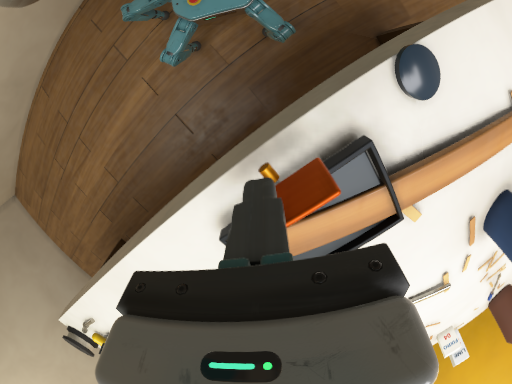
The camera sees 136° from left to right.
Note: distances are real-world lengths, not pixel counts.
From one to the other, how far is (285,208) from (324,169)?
0.140ft

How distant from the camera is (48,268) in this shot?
49.92 inches

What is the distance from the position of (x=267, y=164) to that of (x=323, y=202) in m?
0.066

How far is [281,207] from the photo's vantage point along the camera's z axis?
4.34 inches

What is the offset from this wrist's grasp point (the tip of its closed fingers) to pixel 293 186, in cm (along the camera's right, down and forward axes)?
(2.6, -0.7, 1.8)

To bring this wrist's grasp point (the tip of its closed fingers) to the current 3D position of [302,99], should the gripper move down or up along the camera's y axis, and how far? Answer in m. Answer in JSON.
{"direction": "up", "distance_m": 0.125}

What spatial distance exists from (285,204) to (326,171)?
40 millimetres

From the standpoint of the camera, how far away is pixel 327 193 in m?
0.139

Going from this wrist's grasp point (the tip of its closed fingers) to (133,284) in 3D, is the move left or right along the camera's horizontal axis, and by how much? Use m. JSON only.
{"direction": "left", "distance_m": 0.050}

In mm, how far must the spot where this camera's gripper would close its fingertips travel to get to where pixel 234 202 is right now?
104

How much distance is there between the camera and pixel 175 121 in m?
0.921

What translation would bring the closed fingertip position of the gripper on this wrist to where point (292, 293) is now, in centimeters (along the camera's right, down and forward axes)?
(0.6, 2.5, -9.9)

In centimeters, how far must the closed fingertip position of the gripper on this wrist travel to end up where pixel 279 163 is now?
8.3

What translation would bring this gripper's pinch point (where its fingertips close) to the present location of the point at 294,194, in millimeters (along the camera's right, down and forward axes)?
(25, -1, 10)

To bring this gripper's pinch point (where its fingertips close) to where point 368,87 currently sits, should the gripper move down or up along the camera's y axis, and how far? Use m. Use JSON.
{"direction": "up", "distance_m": 0.109}

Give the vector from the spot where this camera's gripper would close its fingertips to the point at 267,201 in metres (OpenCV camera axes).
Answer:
(0.002, 0.002, -0.037)

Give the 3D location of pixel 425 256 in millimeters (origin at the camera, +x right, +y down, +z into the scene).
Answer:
(317, 120, 301)

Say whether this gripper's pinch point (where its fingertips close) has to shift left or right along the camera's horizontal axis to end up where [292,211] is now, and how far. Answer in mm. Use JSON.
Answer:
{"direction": "right", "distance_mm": 22}

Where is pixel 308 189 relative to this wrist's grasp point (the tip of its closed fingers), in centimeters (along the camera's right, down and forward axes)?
(3.5, -0.5, 0.2)

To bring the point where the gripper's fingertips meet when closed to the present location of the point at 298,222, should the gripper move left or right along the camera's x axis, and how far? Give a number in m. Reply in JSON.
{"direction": "right", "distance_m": 0.043}
